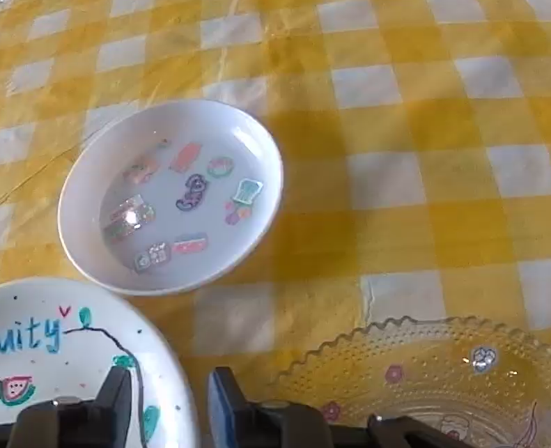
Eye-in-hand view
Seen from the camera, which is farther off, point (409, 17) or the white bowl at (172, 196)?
point (409, 17)

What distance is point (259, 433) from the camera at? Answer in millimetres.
93 mm

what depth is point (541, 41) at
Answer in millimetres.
249 mm

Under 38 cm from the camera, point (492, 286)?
yes

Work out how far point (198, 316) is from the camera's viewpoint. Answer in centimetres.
19.6 cm

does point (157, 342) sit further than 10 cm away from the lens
yes

